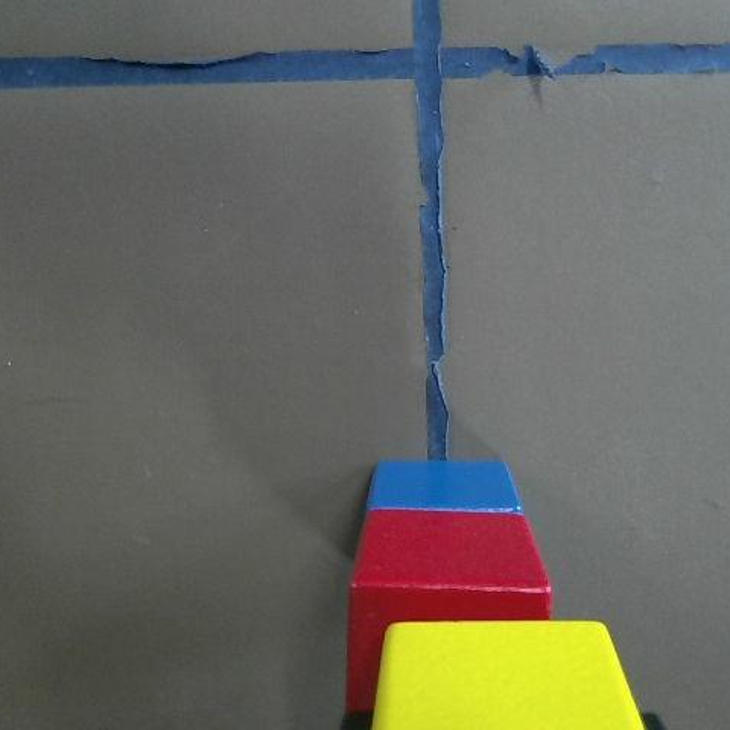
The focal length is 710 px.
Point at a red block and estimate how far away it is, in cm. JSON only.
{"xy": [447, 566], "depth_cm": 18.8}
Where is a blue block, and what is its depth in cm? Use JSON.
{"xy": [441, 482], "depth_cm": 24.5}
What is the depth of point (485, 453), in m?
0.271
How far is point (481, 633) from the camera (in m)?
0.157
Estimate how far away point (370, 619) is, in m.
0.180
